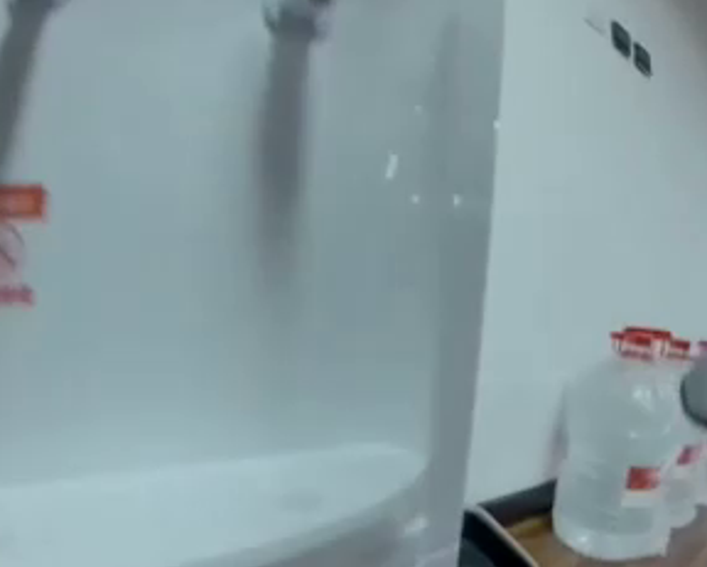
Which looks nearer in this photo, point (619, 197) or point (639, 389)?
point (639, 389)

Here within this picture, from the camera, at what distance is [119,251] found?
0.135 metres

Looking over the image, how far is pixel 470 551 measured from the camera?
45.1cm

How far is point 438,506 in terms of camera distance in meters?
0.154

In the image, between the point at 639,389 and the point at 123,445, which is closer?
the point at 123,445

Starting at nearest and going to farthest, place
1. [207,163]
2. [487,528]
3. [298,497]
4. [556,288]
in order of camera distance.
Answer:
1. [298,497]
2. [207,163]
3. [487,528]
4. [556,288]

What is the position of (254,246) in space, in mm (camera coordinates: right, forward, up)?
(-40, 154, 15)

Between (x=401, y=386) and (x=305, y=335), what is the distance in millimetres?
49

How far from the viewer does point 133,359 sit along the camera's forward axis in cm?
13.5

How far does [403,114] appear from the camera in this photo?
0.171 meters

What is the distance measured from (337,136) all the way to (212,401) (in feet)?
0.404

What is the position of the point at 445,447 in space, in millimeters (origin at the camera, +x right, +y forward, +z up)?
(43, 156, -76)

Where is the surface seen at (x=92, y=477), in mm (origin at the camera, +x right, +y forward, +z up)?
(-109, 122, -68)

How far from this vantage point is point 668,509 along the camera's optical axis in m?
0.554

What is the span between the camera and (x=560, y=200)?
76.6cm

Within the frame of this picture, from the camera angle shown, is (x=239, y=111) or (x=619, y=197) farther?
(x=619, y=197)

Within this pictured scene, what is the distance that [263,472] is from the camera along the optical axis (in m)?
0.138

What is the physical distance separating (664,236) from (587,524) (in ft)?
2.931

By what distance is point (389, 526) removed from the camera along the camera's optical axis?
13.4 centimetres

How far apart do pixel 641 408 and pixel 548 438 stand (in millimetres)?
237

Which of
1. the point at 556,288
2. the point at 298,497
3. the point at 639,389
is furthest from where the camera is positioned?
the point at 556,288

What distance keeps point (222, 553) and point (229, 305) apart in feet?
0.302

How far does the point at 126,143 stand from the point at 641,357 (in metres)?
0.872
